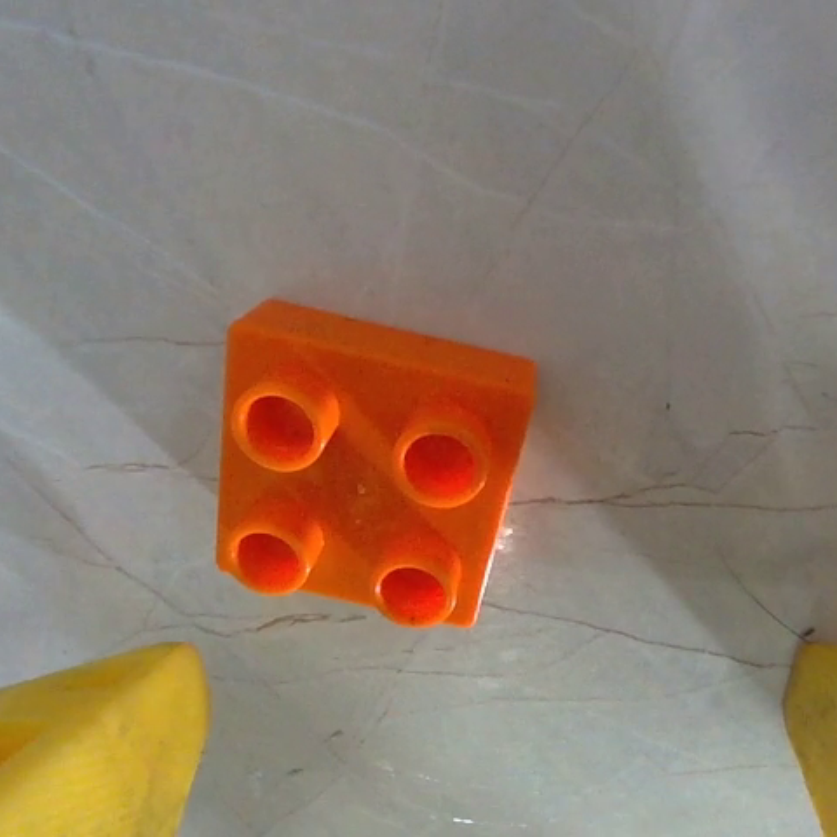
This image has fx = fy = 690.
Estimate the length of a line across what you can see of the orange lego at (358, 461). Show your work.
Actual size ≈ 3.2 cm
Edge pixels: (326, 596), (390, 328)
Size in pixels = √((390 - 326)² + (596 - 328)²) = 276 px
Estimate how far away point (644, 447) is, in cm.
8.0
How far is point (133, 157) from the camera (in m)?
0.071
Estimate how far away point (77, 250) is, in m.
0.076
